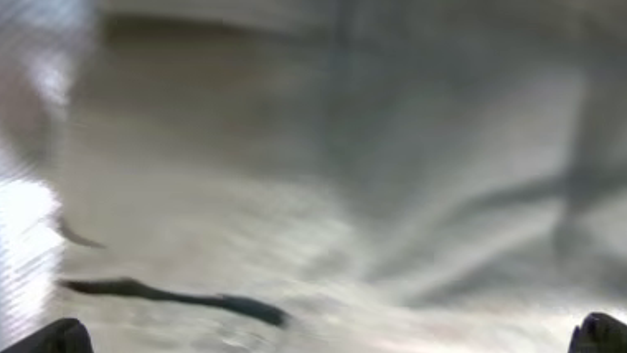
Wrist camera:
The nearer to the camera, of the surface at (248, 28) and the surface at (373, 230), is the surface at (248, 28).
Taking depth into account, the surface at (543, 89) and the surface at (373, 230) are 4.7 centimetres apart.
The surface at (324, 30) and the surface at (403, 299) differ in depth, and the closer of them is the surface at (324, 30).
